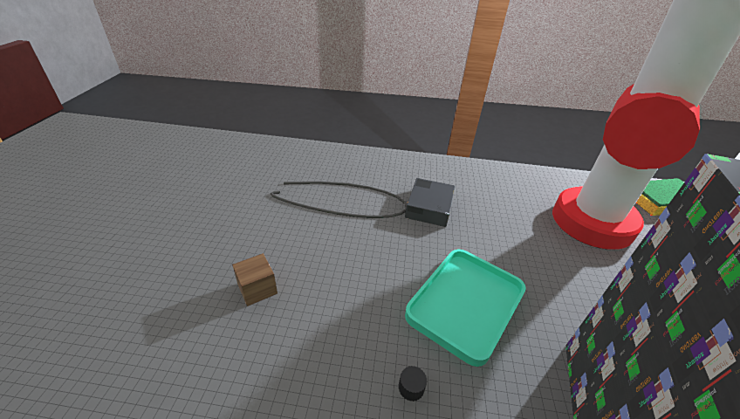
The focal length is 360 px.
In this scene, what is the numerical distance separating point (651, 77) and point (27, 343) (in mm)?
781

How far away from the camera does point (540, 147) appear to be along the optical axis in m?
2.57

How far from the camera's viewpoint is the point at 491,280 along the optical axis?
48.9 centimetres

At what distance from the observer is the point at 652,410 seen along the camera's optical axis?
248 mm

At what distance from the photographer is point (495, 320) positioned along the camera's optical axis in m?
0.44

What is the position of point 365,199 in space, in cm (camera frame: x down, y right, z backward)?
(-1.7, -0.8, -62.1)

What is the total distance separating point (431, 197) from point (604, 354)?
0.32 meters

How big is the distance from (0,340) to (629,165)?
0.78 metres

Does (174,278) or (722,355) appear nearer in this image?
(722,355)

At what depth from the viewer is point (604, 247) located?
1.794 ft

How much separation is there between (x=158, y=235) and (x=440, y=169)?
19.57 inches

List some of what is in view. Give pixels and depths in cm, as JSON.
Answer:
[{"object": "cap", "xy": [412, 383], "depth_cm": 35.9}, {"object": "tray", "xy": [466, 305], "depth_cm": 45.5}, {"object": "cube", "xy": [255, 279], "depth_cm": 42.5}]

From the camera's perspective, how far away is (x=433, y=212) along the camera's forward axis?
564mm

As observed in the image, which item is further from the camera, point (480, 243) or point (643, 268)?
point (480, 243)

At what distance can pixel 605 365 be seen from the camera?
0.32 m

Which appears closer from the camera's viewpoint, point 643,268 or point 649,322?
point 649,322

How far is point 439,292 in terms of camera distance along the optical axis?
1.538 ft

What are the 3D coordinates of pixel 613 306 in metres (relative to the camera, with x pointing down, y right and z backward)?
(0.090, 0.226, -0.334)
